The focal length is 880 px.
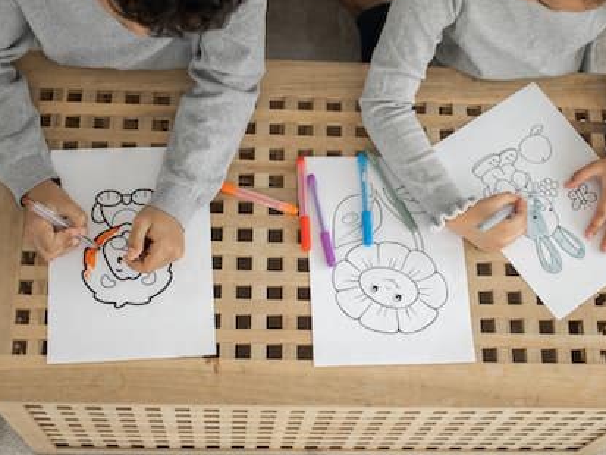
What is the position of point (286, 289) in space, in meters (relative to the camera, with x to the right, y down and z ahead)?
(-0.02, 0.06, 0.86)

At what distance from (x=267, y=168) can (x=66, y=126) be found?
212 mm

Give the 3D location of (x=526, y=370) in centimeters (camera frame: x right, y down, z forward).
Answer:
(21, 14, 84)

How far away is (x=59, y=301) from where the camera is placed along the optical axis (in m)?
0.85

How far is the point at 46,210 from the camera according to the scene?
844 mm

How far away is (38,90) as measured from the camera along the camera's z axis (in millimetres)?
934

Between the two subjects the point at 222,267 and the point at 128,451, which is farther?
the point at 128,451

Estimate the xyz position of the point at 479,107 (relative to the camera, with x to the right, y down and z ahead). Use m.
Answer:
(0.19, -0.13, 0.96)

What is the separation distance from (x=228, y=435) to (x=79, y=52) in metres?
0.51

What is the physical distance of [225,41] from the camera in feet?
2.89

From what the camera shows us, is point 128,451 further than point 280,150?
Yes

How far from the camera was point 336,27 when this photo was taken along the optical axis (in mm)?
1485

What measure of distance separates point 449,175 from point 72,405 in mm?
449

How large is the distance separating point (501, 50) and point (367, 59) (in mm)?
335

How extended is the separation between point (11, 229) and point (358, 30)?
2.39ft

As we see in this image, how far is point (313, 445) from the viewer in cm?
121

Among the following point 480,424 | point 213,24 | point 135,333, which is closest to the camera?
point 213,24

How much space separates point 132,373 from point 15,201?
0.21 m

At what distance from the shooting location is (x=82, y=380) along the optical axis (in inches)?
32.4

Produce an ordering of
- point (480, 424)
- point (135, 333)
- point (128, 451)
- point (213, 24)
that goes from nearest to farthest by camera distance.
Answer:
1. point (213, 24)
2. point (135, 333)
3. point (480, 424)
4. point (128, 451)

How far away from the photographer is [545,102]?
3.15 ft

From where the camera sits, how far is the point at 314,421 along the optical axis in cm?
103

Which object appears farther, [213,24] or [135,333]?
[135,333]
